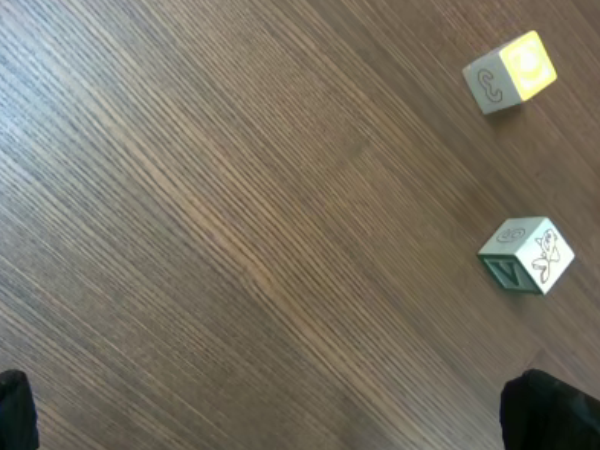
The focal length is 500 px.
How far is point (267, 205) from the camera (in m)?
0.24
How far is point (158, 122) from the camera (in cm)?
23.1
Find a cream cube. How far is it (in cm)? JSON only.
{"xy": [525, 253], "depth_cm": 25.7}
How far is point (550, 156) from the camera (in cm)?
30.5
